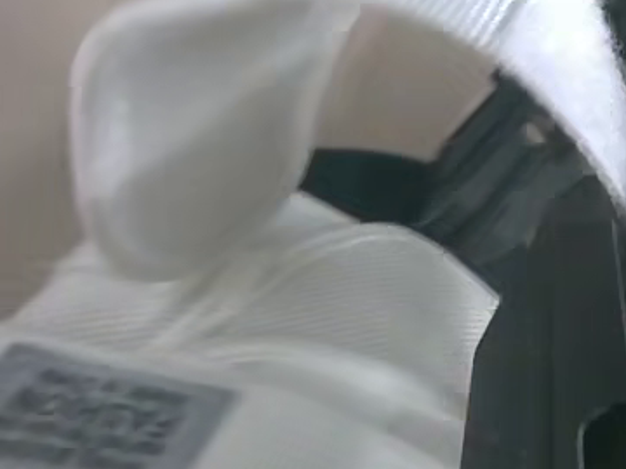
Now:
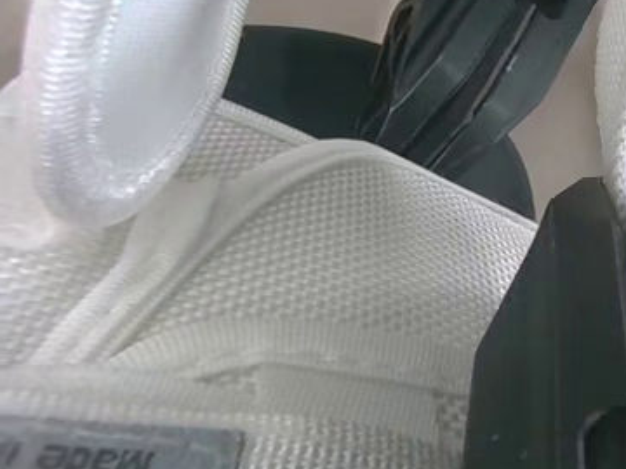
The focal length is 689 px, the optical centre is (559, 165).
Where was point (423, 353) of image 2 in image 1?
[371, 415]
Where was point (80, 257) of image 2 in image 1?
[166, 313]
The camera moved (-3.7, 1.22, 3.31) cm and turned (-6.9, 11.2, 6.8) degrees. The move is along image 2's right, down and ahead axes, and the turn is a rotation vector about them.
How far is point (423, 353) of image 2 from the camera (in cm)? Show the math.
In image 1: (371, 415)
Lens distortion: small
Corrected for the turn = (371, 415) rotated by (6.9, -11.2, -6.8) degrees = (255, 368)
Shift in x = 255 − 423 = -168 px
Pixels from centre = 255 − 559 = -304 px
Depth = (focal length × move right − pixels from centre × move ahead) / shift = (689 × (-3.7) − (-304) × 3.31) / (-168) = (-2549.3 − (-1006.24)) / (-168) = -1543.06 / (-168) = 9.2 cm
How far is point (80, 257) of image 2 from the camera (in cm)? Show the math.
In image 1: (166, 313)
Lens distortion: too large to triangulate
Estimated depth ≈ 7.8 cm
